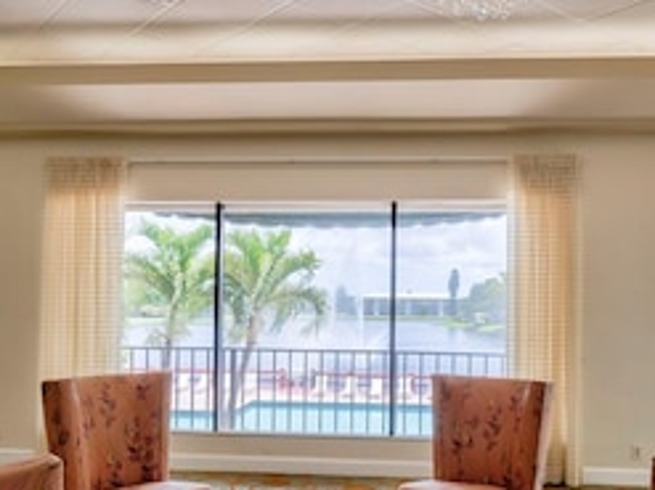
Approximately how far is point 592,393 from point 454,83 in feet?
8.70

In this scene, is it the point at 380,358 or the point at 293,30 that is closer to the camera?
the point at 293,30

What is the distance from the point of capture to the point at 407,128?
5618 mm

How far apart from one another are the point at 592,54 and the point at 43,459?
435 centimetres

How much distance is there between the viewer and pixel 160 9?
14.2ft

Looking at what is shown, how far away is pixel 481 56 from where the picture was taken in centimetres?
478

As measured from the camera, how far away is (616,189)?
17.8 feet

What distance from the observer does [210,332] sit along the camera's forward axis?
20.2 ft

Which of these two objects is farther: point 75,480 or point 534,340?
point 534,340

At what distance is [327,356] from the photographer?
21.2 ft

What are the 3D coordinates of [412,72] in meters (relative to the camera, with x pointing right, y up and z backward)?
(0.60, 1.15, -4.74)

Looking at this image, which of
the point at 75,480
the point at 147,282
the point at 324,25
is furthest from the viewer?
the point at 147,282

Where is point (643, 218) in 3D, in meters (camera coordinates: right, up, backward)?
(2.53, 0.20, -5.36)

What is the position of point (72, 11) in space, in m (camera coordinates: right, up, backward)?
(-1.51, 1.40, -4.43)

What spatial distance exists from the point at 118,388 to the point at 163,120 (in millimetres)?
2594

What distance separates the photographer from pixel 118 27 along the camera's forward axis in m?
4.65

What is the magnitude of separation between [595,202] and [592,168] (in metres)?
0.28

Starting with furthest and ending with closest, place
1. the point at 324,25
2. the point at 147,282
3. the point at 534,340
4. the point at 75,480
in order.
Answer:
the point at 147,282
the point at 534,340
the point at 324,25
the point at 75,480

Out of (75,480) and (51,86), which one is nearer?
(75,480)

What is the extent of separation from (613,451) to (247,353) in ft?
10.7

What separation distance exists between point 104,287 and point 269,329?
148cm

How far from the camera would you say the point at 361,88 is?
16.1 ft

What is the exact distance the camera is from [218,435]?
19.1ft
